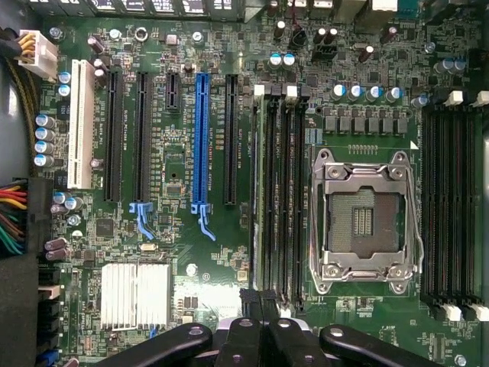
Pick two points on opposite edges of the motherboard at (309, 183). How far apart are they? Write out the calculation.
Real size ≈ 30.6 cm
Edges: (54, 183), (481, 183)
Size in pixels = 481 - 54 = 427 px
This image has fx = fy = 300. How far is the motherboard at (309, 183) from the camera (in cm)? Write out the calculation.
Depth = focal length · real size / size in pixels = 300 · 30.6 / 427 = 21.5 cm
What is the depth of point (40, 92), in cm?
21.0
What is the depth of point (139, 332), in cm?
21.0
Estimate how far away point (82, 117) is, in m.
0.20
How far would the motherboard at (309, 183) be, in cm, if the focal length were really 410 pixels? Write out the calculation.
Depth = focal length · real size / size in pixels = 410 · 30.6 / 427 = 29.4 cm
